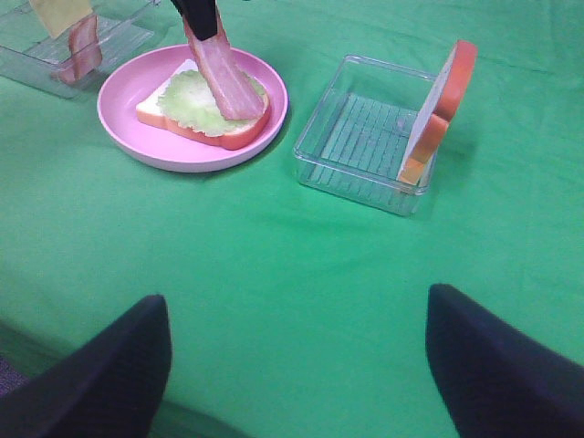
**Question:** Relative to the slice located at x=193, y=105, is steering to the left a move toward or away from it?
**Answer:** toward

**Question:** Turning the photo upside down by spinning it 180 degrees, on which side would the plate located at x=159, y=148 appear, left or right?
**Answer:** right

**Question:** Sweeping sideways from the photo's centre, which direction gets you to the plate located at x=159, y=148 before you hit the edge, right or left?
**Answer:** left

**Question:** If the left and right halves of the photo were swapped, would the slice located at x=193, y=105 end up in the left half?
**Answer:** no

